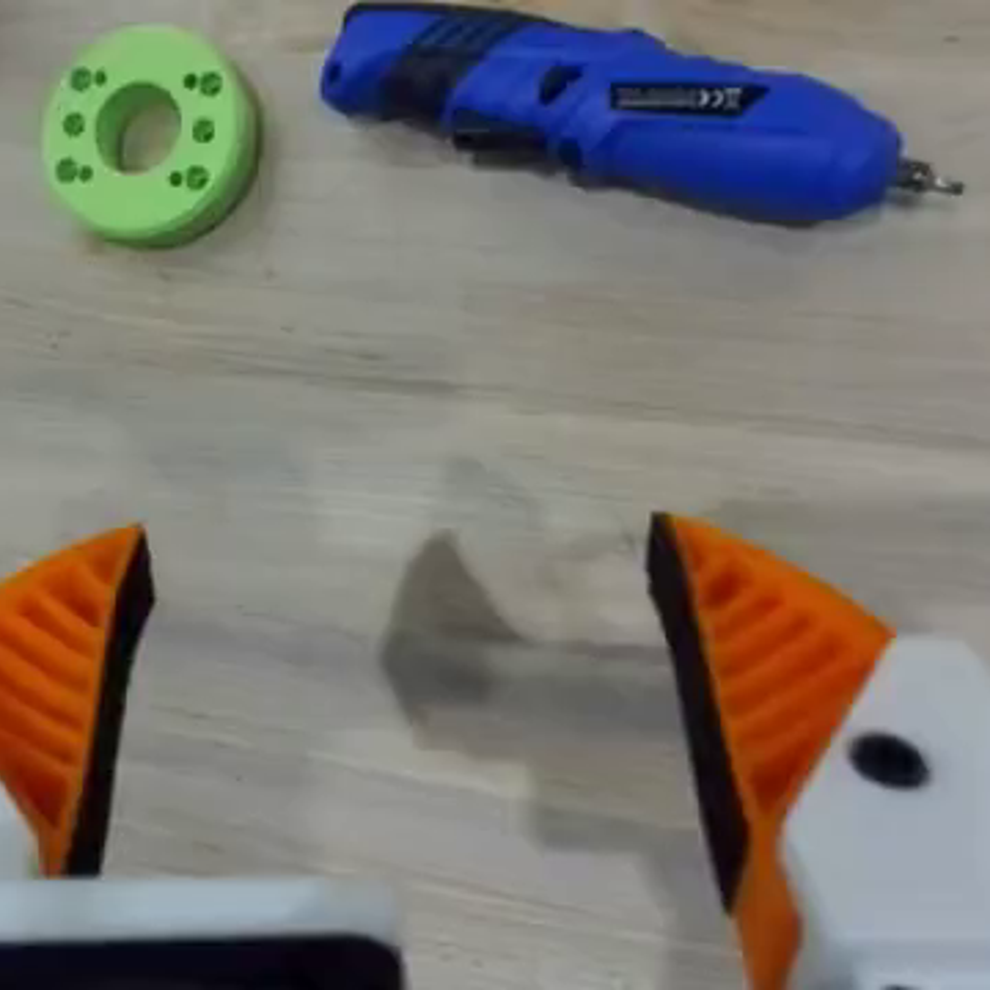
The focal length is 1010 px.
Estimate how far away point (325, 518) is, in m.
0.400
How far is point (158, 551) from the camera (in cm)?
41.4
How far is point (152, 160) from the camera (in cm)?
42.3
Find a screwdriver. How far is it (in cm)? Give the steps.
Position in the image: (614, 111)
Opposite edges: (330, 46), (961, 185)
Size in the image = sqrt((961 - 330)**2 + (185 - 46)**2) = 646 px
Physical size ~ 23.2 cm
Distance = focal length * physical size / size in the image = 1010 * 23.2 / 646 = 36.3 cm
